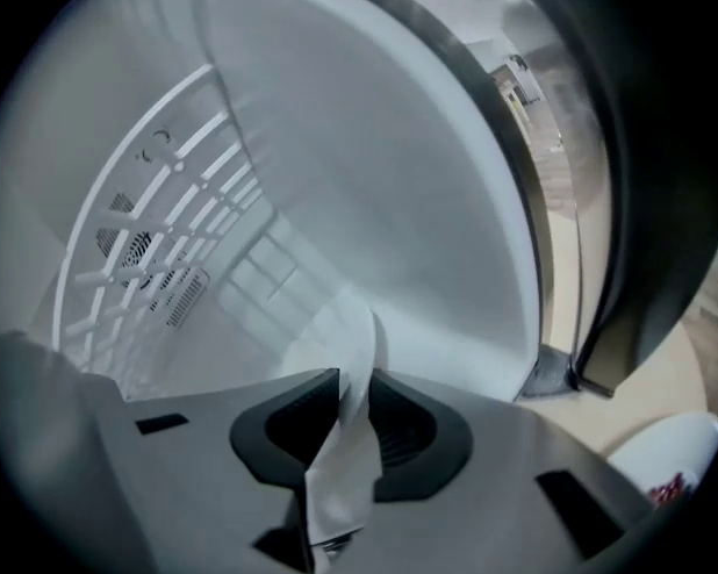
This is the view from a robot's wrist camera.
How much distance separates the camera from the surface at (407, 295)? Estimated at 113 mm.
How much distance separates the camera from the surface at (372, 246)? Estimated at 95 mm.
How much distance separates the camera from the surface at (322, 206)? Estimated at 96 mm.
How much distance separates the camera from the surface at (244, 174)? Estimated at 105 mm.
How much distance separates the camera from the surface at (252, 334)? Estimated at 206 mm.
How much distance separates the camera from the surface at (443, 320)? Estimated at 97 mm.
